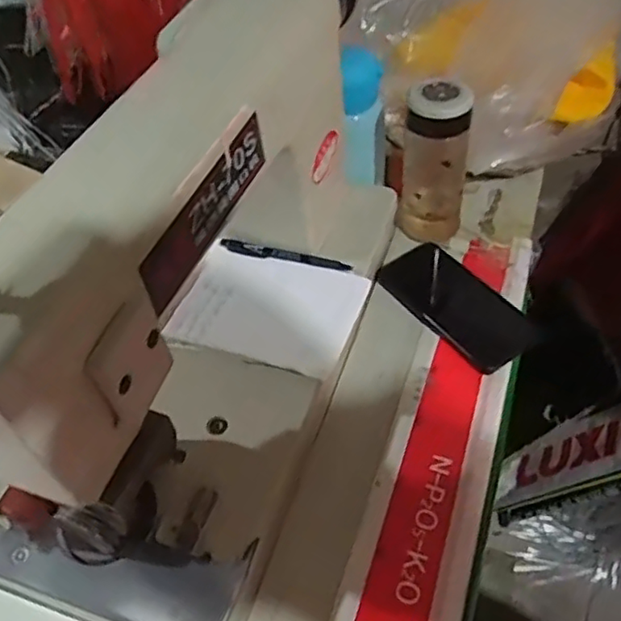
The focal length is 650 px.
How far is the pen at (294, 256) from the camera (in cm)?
65.6
